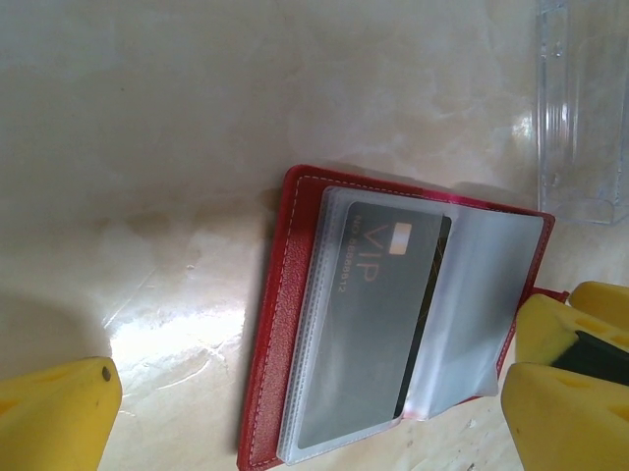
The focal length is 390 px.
> What's the left/right, up/down, in/out move that gets the jaws onto the black card @ (x=391, y=245)? Roughly is fine.
Should be 1 in to the right, 0 in up and 2 in forward.
> Checking: how far is the red wallet @ (x=307, y=183) from my camera right now? Roughly is fine.
Looks like 4 in.
> Gripper pointing at the card holder @ (x=315, y=399) with under 0.64 in of offset from its axis? (Y/N)
N
> From the fingertips, how far forward (along the gripper axis) is the card holder @ (x=315, y=399)? Roughly is fine.
Still 1 in.
